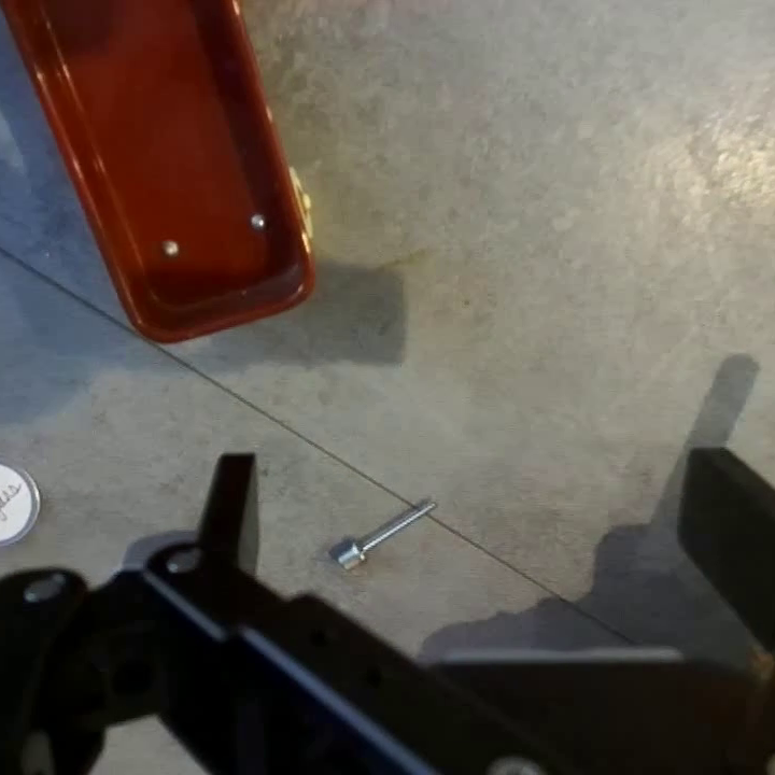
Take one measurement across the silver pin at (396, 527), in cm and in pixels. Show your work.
Actual span ≈ 3.9 cm
Edges: (332, 561), (432, 510)
Apparent span = √((432 − 332)² + (561 − 510)²) = 112 px
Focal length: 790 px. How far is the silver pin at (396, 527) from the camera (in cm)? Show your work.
Depth = focal length × actual span / apparent span = 790 × 3.9 / 112 = 27.5 cm
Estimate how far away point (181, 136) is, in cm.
19.9
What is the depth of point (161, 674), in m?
0.116
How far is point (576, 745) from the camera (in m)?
0.082
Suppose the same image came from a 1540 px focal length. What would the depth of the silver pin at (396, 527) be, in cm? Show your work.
Depth = focal length × actual span / apparent span = 1540 × 3.9 / 112 = 53.6 cm
